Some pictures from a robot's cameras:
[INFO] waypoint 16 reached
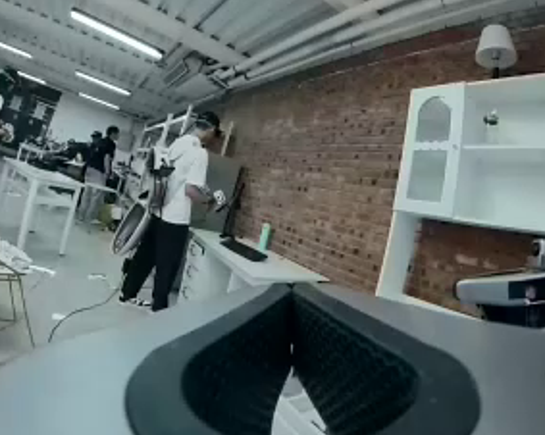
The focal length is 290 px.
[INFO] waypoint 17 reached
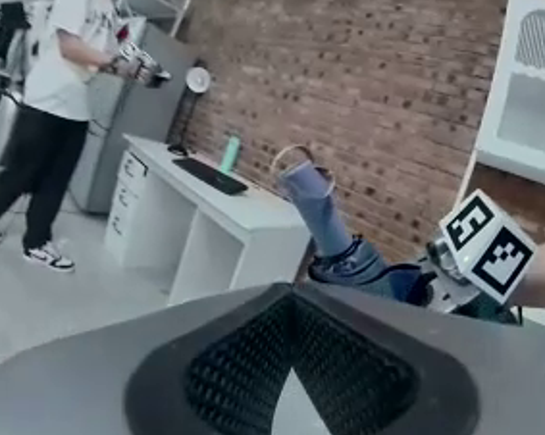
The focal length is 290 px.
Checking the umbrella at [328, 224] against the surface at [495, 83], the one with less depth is the umbrella at [328, 224].
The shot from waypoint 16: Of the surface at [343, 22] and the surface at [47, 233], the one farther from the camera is the surface at [47, 233].
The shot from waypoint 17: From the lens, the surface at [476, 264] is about 0.22 m away.
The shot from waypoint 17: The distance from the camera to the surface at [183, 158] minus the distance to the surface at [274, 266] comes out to 0.29 m.
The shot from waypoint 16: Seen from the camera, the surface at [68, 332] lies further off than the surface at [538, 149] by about 0.84 m.
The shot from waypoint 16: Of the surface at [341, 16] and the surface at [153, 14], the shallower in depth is the surface at [341, 16].
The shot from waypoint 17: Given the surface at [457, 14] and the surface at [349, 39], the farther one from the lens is the surface at [349, 39].
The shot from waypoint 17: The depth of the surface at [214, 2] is 2.13 m.
